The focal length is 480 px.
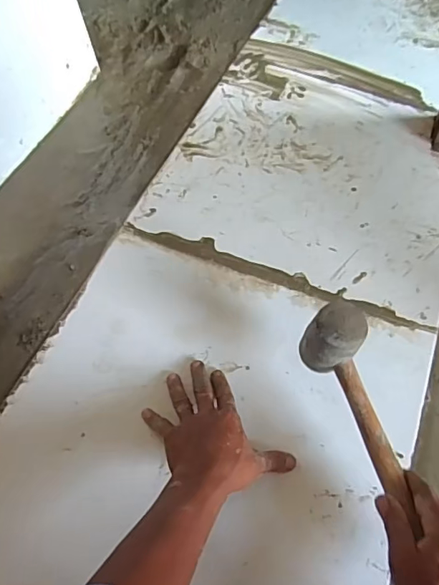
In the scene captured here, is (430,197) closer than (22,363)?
No

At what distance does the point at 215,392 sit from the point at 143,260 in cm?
23.7

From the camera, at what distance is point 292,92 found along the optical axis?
94.9 centimetres

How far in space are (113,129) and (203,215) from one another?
0.939ft

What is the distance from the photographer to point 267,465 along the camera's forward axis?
0.53 m

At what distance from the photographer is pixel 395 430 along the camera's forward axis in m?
0.60

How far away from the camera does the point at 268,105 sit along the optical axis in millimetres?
928

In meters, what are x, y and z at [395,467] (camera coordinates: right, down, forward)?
(0.179, 0.178, 0.469)

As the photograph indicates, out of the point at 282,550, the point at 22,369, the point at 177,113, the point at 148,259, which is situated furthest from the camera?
the point at 177,113

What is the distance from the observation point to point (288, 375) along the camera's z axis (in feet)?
2.07

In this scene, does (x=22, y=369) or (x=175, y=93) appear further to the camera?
(x=175, y=93)

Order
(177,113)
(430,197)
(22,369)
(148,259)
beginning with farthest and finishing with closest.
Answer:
(177,113)
(430,197)
(148,259)
(22,369)

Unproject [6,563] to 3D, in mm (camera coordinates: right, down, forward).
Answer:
(-224, 287, 501)

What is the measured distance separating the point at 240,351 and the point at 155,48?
73.6 centimetres

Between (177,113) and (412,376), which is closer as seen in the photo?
(412,376)

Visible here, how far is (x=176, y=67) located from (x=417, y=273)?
637mm

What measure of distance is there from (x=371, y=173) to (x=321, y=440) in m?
0.48

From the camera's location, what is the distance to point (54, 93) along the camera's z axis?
922 mm

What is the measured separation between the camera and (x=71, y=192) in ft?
2.79

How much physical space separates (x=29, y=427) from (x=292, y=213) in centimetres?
49.7

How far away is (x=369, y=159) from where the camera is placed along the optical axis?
33.68 inches

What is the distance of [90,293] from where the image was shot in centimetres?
68.9

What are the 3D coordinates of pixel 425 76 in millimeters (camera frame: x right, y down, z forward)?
(413, -429, 982)
